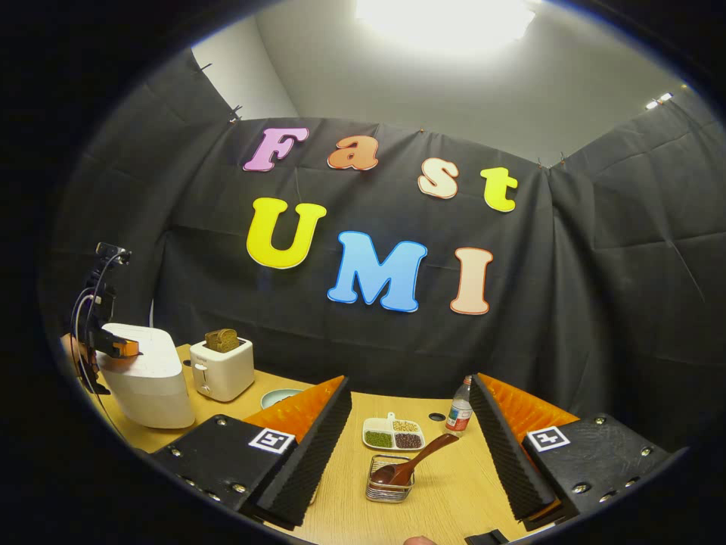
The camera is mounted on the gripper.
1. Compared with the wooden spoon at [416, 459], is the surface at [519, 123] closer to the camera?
no
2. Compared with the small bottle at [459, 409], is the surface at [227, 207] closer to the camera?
no
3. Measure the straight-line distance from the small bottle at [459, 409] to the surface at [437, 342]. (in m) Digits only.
0.394
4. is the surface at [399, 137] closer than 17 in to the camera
no
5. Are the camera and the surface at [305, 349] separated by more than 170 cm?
no
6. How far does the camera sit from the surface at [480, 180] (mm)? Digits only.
984
